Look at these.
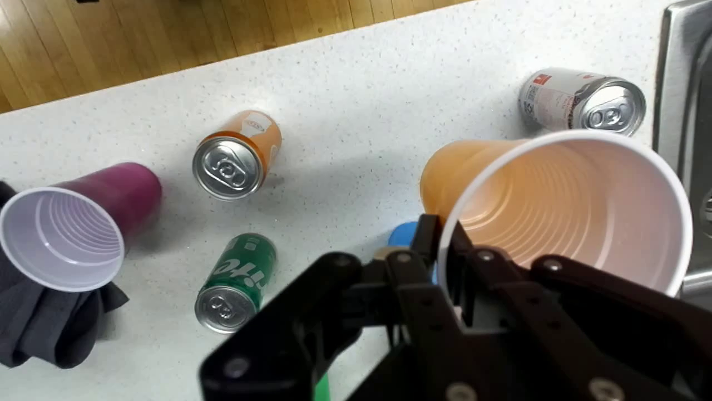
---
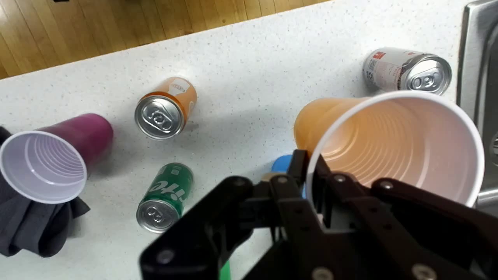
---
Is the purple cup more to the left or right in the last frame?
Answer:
Left
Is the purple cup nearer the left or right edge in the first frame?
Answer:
Left
